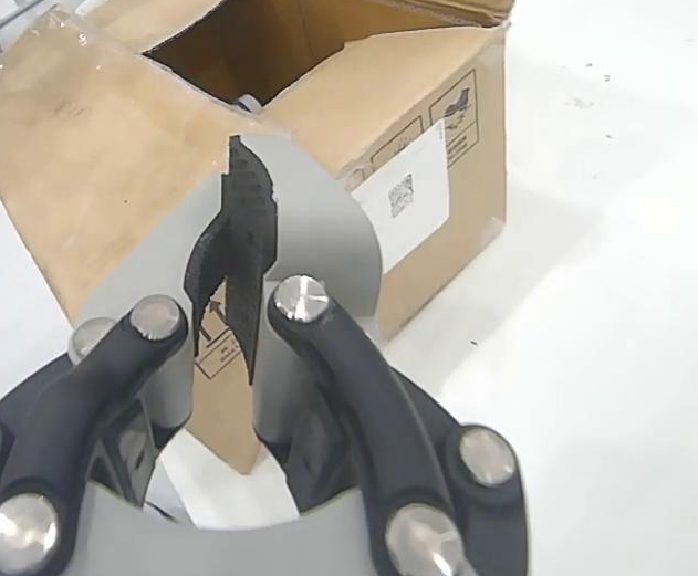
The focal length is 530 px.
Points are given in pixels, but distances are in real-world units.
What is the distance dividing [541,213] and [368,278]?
0.314m

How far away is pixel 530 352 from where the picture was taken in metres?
0.341

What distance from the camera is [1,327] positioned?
120.5cm

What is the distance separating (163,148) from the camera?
0.242 metres

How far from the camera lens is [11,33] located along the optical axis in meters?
2.112

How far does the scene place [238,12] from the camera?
404mm

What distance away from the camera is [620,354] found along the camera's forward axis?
0.332 metres

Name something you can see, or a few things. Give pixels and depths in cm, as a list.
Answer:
- box [145, 143]: 24.7 cm

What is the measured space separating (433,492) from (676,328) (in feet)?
1.017

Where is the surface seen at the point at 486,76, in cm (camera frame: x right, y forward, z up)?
(6.5, 25.8, 10.0)

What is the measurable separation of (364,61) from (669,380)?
232 millimetres

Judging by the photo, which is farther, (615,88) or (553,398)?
(615,88)

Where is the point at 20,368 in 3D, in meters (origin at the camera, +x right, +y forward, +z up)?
(-0.746, 1.135, -0.199)

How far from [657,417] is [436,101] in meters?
0.200

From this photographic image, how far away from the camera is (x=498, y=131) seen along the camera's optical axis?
0.295m

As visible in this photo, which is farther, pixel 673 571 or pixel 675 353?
pixel 675 353

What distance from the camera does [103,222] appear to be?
22.7 cm

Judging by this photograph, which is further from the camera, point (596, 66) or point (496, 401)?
point (596, 66)
